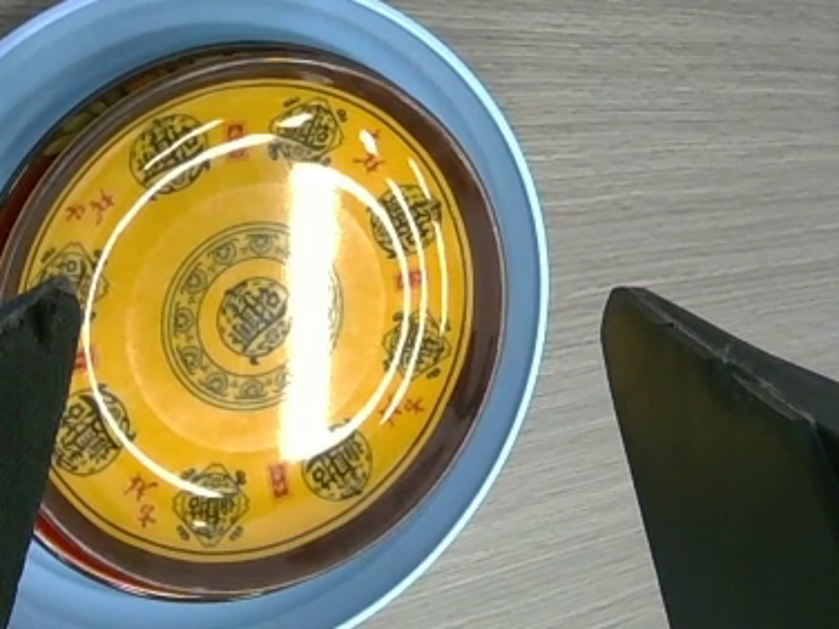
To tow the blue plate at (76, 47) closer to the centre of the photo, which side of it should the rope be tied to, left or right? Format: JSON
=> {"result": "right"}
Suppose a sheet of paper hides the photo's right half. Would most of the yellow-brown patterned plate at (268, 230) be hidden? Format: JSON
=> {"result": "no"}
